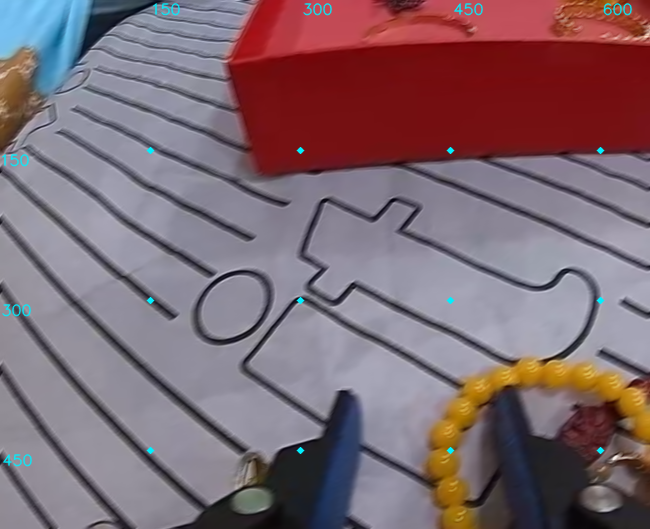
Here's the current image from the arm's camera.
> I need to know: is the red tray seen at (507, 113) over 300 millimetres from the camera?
No.
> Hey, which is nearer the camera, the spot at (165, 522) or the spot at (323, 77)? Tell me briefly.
It's the spot at (165, 522).
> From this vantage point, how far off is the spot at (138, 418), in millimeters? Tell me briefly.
The depth is 137 millimetres.
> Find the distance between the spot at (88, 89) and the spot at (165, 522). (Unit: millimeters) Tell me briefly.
About 260 millimetres, straight-line.
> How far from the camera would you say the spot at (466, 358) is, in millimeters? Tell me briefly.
132 millimetres from the camera.
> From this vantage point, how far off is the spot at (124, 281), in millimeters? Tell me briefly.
I'd estimate 172 millimetres.
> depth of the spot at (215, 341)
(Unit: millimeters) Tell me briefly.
Close to 150 millimetres.
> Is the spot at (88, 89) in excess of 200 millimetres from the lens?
Yes.
